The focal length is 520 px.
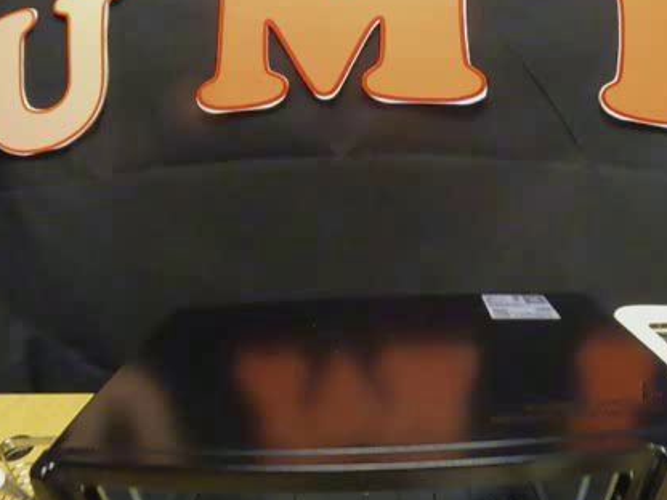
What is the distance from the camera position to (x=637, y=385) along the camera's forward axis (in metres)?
0.219

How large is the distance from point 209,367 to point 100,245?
0.533 m

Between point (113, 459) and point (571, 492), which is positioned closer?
point (113, 459)

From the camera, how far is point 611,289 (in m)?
0.658

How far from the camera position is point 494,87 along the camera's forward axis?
2.021 feet

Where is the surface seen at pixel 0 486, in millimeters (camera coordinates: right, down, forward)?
(-215, 149, 249)

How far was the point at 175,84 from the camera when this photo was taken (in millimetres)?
645

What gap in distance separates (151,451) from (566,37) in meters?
0.691

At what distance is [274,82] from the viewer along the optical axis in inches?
24.94

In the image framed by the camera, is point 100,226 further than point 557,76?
Yes

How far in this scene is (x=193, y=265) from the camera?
70.4cm

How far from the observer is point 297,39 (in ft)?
2.024

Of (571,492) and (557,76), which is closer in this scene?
(571,492)

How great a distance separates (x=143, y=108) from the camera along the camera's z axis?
2.159ft

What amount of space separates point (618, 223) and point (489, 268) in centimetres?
19.4

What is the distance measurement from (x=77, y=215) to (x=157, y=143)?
0.569 ft

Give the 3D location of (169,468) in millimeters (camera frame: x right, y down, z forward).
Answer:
(-66, 93, 180)

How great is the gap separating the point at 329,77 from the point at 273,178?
0.533 feet

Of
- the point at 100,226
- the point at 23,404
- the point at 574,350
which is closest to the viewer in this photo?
the point at 574,350

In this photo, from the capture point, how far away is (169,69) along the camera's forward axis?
0.641m

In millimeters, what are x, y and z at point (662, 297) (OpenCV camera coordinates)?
(472, 53, 654)

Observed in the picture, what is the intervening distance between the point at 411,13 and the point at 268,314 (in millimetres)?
492

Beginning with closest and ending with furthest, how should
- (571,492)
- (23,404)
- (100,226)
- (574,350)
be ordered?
(571,492) → (574,350) → (23,404) → (100,226)
